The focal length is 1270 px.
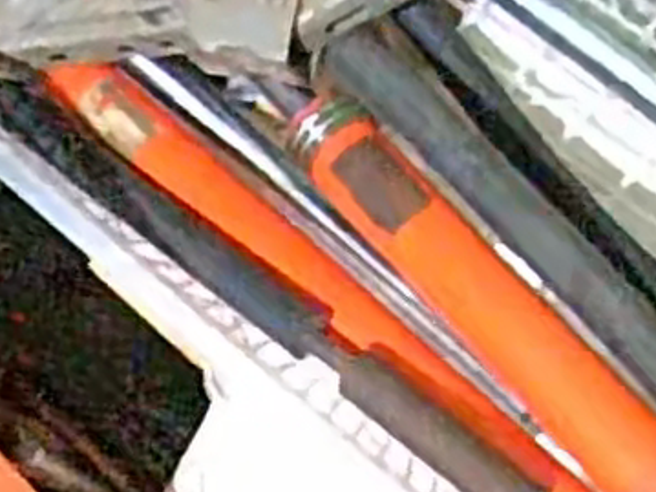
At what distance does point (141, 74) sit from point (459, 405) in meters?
0.241

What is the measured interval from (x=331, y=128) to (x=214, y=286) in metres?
0.089

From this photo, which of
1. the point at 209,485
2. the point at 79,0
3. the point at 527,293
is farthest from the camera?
the point at 209,485

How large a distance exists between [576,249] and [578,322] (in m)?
0.033

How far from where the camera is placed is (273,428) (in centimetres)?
69.9

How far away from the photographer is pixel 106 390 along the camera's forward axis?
76.4 cm

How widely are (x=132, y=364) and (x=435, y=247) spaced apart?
273 mm

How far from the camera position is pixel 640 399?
519mm

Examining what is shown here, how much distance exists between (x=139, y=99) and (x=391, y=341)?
18.6 cm

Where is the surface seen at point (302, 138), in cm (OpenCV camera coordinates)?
(-1.2, -4.9, 58.7)

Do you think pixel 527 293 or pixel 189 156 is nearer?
pixel 527 293

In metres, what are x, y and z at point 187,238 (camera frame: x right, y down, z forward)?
(-0.066, -0.003, 0.600)

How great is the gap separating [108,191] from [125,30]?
76 mm

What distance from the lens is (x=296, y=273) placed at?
0.575 metres

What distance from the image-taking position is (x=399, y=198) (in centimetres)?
56.5

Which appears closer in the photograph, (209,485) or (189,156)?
(189,156)

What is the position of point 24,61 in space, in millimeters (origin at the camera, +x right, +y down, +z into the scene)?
(-146, -88, 626)

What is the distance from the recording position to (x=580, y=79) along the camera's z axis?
0.668m

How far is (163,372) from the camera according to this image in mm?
759

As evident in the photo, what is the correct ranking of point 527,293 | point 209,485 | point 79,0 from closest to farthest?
point 527,293 → point 79,0 → point 209,485

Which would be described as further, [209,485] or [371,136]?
[209,485]

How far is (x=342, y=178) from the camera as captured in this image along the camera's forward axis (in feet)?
1.891

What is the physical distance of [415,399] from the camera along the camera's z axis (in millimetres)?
529
